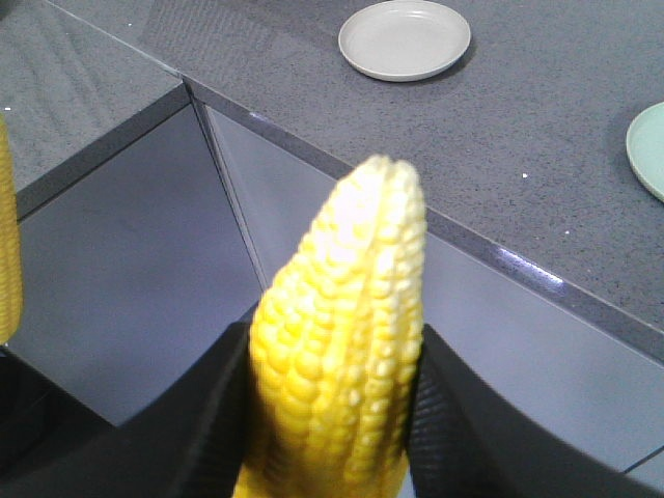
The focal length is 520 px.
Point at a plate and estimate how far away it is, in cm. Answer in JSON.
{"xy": [397, 40], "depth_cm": 79.3}
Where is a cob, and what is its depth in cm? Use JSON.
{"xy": [335, 334], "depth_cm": 9.6}
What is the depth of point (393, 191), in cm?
10.3
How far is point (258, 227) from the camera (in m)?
1.024
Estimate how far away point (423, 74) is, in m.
0.731
